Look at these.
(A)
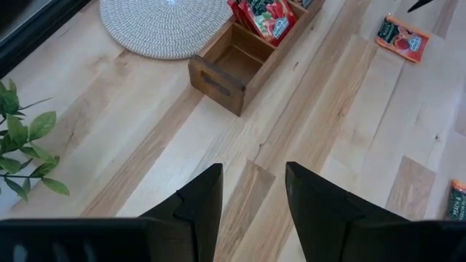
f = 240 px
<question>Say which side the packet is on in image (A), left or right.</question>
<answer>right</answer>
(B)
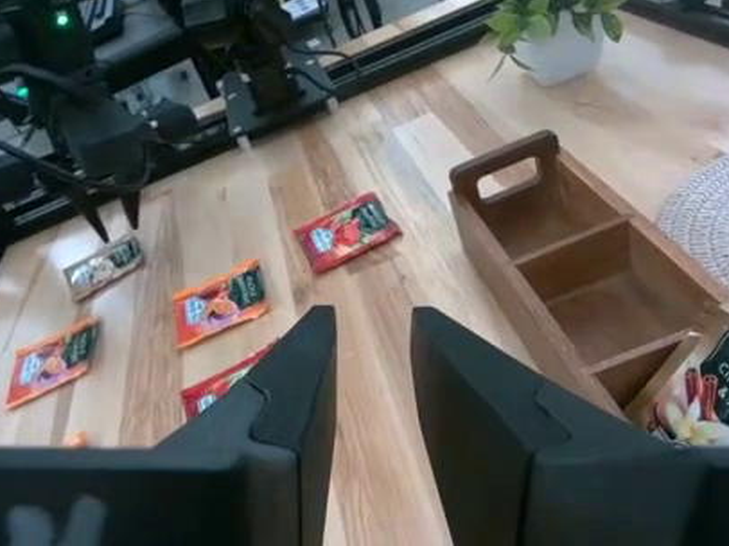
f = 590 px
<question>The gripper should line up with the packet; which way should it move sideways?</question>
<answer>left</answer>
